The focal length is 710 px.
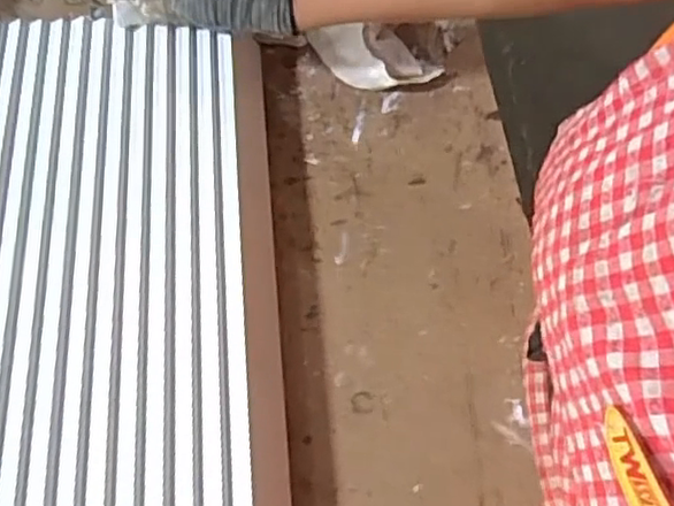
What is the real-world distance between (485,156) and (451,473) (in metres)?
0.253

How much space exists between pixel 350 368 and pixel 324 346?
0.024 meters

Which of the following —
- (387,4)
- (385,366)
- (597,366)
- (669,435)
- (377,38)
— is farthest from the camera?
(377,38)

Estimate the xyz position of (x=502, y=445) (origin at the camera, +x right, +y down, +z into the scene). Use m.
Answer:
(0.111, 0.129, 0.497)

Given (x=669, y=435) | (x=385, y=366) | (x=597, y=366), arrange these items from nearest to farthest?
(x=669, y=435)
(x=597, y=366)
(x=385, y=366)

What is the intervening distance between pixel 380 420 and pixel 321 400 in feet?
0.138

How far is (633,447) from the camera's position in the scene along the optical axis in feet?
0.661

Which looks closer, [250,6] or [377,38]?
[250,6]

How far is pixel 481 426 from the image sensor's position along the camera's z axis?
50.1 cm

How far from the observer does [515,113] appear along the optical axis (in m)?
1.619

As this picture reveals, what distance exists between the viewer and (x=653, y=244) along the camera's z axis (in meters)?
0.201

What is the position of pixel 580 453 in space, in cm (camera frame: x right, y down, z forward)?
(7.9, 6.5, 24.0)

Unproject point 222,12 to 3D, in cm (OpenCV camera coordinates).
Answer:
(-8.4, -17.7, 50.8)

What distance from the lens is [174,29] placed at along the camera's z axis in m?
0.571

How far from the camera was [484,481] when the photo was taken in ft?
1.601

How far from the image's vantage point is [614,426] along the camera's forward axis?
0.208 meters

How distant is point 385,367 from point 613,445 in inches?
12.11

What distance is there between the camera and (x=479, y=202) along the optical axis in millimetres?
571

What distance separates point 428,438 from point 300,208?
0.645ft

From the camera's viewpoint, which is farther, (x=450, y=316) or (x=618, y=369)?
(x=450, y=316)

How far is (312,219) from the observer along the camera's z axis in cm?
56.3

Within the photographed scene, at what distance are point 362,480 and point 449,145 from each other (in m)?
0.274

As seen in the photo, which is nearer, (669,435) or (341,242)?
(669,435)
